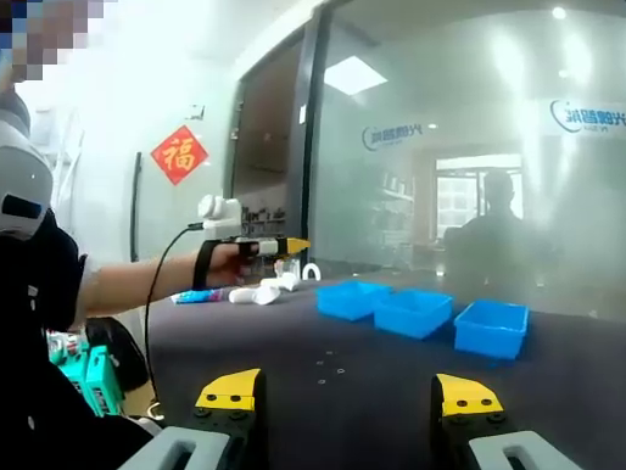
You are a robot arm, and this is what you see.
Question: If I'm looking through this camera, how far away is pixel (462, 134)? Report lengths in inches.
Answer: I'd say 24.1 inches.

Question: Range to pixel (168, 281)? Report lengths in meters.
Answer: Roughly 0.354 meters.

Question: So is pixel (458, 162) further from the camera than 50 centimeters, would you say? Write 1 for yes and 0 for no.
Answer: 1

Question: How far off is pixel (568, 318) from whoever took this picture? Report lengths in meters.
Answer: That's 0.355 meters.

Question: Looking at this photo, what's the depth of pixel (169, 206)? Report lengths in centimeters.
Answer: Approximately 161.3 centimeters.

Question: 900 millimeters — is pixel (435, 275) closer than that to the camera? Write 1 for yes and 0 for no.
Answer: 1

